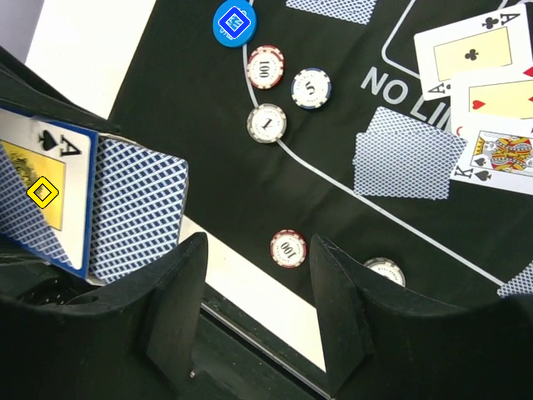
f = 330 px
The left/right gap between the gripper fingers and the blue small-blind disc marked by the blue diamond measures 30mm to the left.
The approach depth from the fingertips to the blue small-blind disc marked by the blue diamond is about 290mm.
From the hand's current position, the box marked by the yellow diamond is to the left.
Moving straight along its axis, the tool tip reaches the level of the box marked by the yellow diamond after 13mm.
